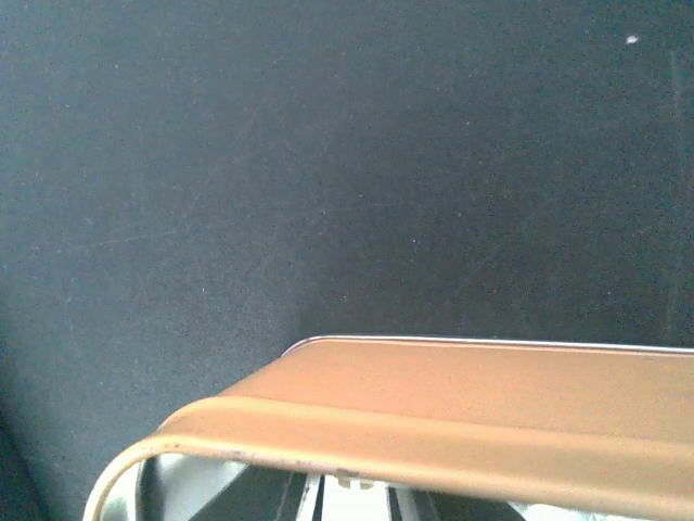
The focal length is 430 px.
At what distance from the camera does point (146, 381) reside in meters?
0.126

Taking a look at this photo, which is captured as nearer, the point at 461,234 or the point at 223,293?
the point at 461,234

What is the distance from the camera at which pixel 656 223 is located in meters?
0.084

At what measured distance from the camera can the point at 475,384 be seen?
2.69 inches

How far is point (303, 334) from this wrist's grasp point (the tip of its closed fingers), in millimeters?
24

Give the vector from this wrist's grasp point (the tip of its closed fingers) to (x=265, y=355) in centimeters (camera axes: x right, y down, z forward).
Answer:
(-2.3, -0.8, 1.7)

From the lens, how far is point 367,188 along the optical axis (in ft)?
0.335

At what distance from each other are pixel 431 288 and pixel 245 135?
6.2cm

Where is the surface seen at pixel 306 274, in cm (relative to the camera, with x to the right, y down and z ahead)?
(-0.9, 0.3, 10.8)

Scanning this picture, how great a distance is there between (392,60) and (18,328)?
0.480 feet

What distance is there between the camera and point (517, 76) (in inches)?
3.56

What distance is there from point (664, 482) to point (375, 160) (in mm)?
79

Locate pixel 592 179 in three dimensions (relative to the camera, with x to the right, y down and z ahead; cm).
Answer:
(5.2, -1.7, 8.7)

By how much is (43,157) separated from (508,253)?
142mm

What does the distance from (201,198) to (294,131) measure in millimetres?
32

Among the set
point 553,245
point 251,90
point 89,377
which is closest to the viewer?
point 553,245

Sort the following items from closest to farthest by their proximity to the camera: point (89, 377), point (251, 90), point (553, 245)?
point (553, 245), point (251, 90), point (89, 377)

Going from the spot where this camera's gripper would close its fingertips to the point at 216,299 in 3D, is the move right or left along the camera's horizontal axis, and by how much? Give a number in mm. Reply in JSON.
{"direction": "left", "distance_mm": 38}

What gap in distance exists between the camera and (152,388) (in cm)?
12.5

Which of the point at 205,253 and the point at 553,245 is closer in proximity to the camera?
the point at 553,245

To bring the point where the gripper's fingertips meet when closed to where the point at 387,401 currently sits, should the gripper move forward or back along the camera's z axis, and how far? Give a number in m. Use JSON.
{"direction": "back", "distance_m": 0.033}

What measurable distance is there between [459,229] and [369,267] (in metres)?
0.023

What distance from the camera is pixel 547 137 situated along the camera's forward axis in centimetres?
8.9

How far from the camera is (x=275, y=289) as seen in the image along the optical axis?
111 millimetres

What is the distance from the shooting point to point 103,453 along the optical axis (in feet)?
0.436

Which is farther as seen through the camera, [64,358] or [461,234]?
[64,358]

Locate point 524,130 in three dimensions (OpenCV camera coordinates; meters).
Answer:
(0.039, -0.028, 0.091)
